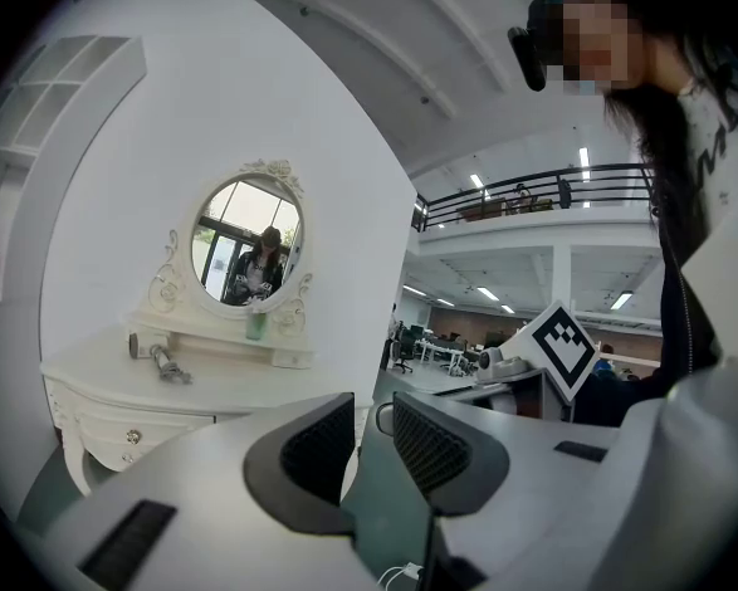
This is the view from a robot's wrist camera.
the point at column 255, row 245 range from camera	71.2 cm
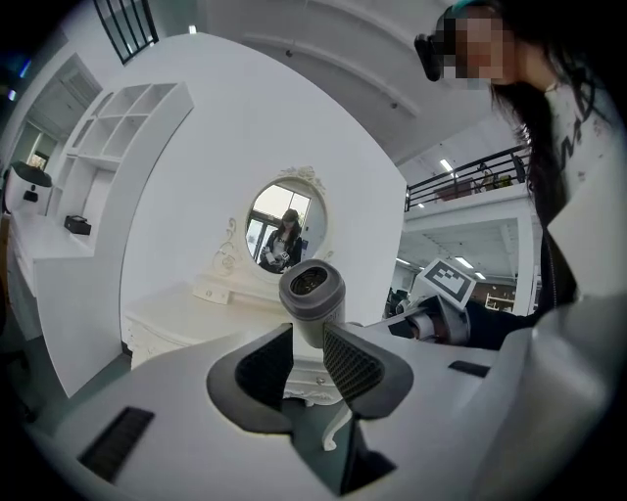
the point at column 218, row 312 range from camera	51.2 cm
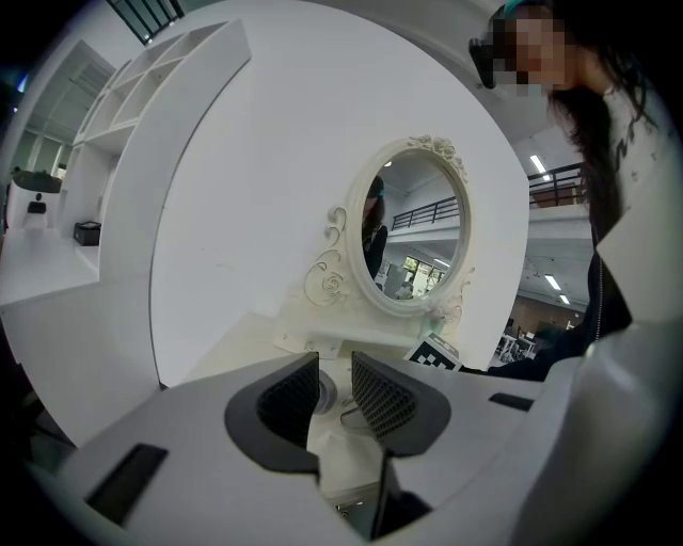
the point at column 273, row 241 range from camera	46.9 cm
